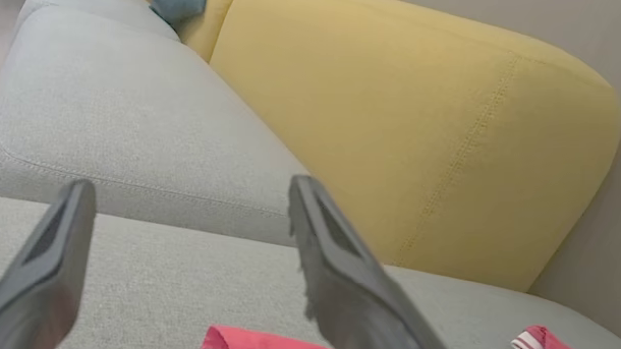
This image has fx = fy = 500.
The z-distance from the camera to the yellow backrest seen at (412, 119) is 80.4 centimeters.
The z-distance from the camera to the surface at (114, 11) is 158.6 centimeters.
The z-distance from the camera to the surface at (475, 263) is 83.3 centimeters.
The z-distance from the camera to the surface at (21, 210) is 39.9 centimeters.
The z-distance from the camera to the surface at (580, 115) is 78.4 centimeters.
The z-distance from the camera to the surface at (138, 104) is 77.1 centimeters.
